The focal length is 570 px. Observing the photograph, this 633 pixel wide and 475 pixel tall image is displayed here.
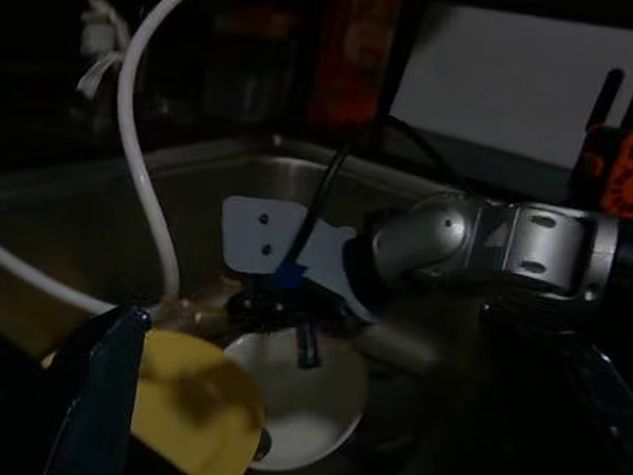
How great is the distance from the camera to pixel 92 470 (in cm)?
7.4

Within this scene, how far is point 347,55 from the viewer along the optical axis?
0.722m

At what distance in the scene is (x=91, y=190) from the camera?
0.482 metres

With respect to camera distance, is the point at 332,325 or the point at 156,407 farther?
the point at 156,407

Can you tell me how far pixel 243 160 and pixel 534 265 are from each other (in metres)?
0.427

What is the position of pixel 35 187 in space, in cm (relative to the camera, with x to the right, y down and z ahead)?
(-22.8, -4.1, 43.9)

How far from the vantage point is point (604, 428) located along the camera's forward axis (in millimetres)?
74

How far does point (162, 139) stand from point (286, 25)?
0.739ft

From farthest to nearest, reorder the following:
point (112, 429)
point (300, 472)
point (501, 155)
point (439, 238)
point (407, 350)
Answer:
point (501, 155)
point (407, 350)
point (300, 472)
point (439, 238)
point (112, 429)

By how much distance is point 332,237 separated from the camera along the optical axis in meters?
0.339

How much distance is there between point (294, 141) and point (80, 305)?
406 millimetres

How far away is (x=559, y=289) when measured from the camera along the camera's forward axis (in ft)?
0.964

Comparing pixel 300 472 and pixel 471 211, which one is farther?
pixel 300 472

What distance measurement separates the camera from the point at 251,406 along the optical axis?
0.485 meters

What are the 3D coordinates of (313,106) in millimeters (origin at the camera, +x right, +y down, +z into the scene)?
(-6, -178, 764)

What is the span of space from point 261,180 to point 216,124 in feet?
0.281

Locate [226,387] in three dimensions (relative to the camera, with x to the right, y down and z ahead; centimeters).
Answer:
(-8.1, 13.4, 49.7)

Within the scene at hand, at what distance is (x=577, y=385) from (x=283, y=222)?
24.5 centimetres

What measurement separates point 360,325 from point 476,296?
7.1 centimetres

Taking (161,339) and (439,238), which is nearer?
(439,238)

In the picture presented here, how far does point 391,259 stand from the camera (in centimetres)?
33.1

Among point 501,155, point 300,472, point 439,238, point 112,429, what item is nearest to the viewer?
point 112,429

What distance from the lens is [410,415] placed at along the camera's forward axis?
22.26 inches
